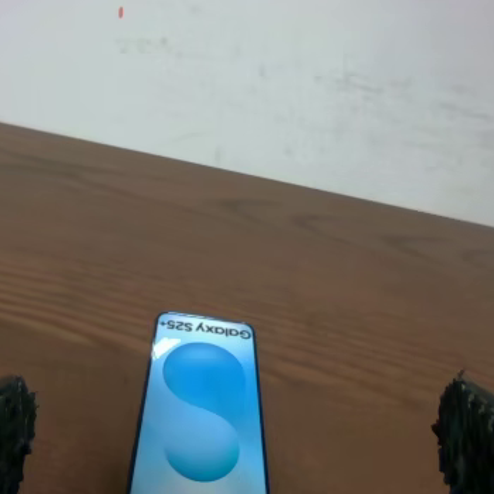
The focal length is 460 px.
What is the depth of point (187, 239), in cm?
46.0
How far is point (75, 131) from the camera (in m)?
0.612
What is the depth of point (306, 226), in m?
0.529
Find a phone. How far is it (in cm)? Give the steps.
Location: (201, 435)
Edges: (143, 402), (260, 402)
Size in the image = 260 - 143 = 117 px
True size ≈ 7.4 cm
Distance from the camera = focal length × true size / size in the image = 460 × 7.4 / 117 = 29.1 cm
